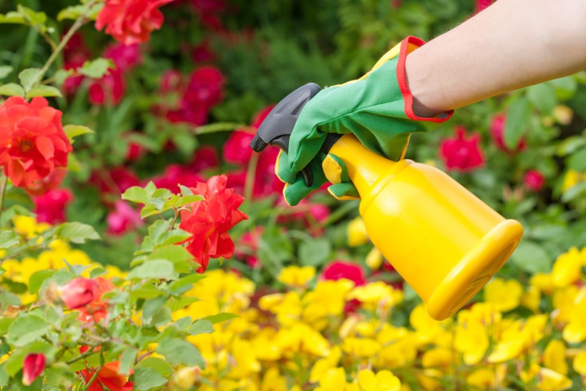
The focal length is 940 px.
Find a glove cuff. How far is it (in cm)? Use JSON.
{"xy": [405, 88], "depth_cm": 80.9}
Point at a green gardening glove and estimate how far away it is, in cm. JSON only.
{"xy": [363, 113], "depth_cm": 84.2}
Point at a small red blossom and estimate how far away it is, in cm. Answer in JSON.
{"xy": [212, 221], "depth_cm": 81.4}
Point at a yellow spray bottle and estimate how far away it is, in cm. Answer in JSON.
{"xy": [412, 216], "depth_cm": 82.8}
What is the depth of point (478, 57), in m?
0.764
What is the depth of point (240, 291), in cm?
120.2
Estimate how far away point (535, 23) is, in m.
0.737
